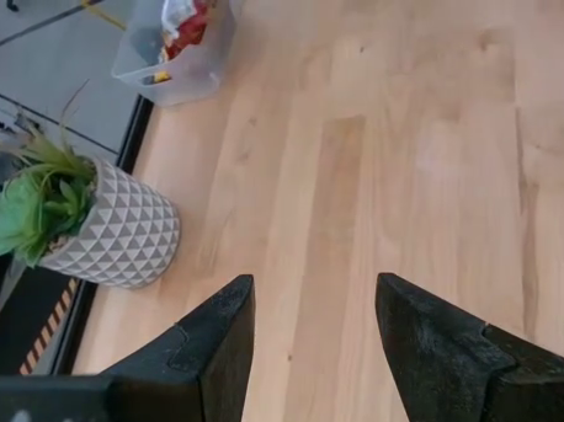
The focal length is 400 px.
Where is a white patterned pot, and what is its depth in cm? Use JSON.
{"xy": [118, 254], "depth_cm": 42.0}
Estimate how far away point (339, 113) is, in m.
0.44
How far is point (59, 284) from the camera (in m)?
1.96
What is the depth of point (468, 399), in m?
0.06
